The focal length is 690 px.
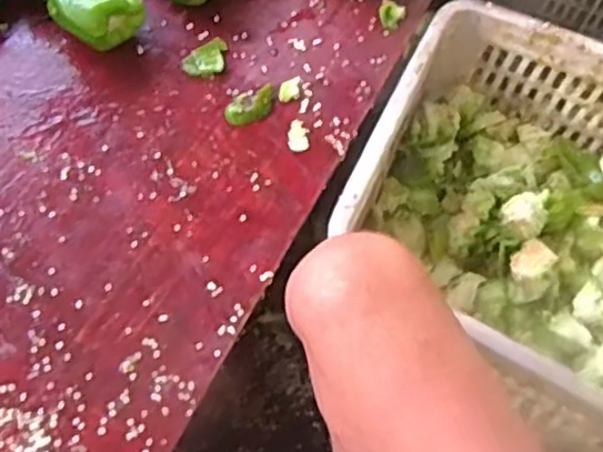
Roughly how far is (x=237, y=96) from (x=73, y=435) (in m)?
0.323

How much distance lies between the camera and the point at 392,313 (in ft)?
1.433

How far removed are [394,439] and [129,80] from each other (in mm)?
412

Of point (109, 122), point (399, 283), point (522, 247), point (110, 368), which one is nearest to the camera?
point (399, 283)

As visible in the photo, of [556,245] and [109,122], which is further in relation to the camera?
[556,245]

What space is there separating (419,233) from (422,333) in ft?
1.143

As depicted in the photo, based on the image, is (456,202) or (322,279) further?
(456,202)

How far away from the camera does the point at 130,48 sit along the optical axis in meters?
0.677

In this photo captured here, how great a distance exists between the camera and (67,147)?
62.3cm

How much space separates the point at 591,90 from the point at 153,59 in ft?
1.561

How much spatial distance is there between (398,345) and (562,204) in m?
0.430

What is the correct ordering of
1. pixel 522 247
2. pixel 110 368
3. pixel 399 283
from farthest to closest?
pixel 522 247, pixel 110 368, pixel 399 283

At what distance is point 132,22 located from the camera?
2.133ft

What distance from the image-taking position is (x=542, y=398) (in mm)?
601

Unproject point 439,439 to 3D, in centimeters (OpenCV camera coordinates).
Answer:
(7.9, 12.0, 43.5)

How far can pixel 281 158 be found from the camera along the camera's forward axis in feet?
2.098

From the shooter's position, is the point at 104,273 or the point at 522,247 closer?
the point at 104,273

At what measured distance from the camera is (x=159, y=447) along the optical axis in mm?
531

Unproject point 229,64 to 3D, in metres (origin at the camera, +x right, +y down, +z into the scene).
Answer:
(-0.073, -0.162, 0.679)

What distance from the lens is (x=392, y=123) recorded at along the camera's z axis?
636 millimetres

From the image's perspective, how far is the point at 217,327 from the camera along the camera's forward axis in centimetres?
56.7

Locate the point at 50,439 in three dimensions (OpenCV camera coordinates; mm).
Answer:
(-181, 150, 524)

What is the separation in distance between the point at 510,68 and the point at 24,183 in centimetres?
53.3
